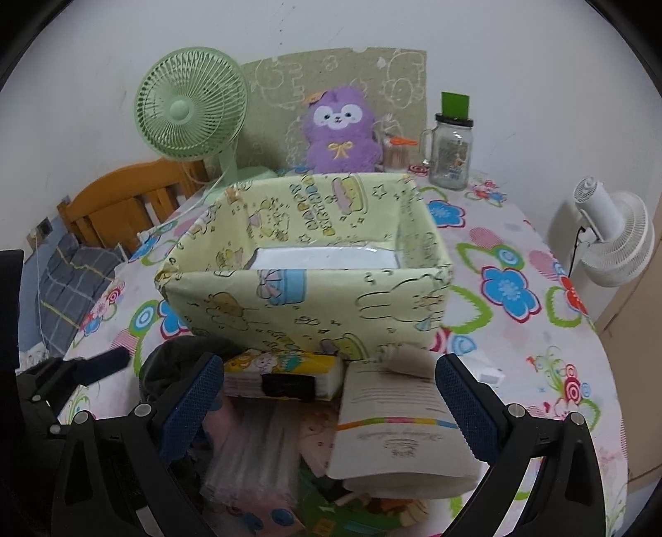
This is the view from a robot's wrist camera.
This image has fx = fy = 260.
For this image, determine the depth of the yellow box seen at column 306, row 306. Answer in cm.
roughly 14.7 centimetres
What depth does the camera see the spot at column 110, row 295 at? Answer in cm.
roughly 29.4 centimetres
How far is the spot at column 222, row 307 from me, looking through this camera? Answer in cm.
roughly 15.5 centimetres
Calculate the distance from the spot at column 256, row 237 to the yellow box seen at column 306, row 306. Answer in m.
roughly 0.179 metres
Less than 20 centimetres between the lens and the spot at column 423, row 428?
yes
